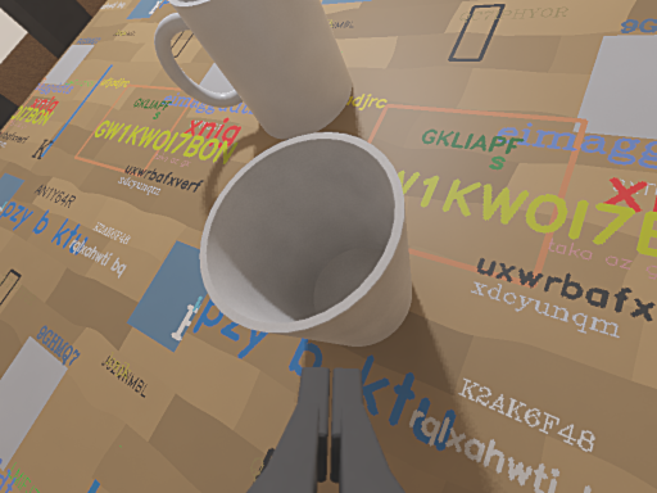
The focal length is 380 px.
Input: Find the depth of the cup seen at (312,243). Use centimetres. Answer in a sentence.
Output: It's roughly 19.7 centimetres from the lens.
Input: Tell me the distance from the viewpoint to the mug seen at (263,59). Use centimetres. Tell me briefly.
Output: About 21.5 centimetres from the camera.
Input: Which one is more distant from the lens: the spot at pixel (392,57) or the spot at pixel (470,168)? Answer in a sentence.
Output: The spot at pixel (392,57) lies farther out.
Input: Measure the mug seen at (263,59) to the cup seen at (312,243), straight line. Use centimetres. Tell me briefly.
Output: Best guess: 11.0 centimetres.
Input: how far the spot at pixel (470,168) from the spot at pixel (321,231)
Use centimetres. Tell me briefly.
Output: About 9.0 centimetres, straight-line.
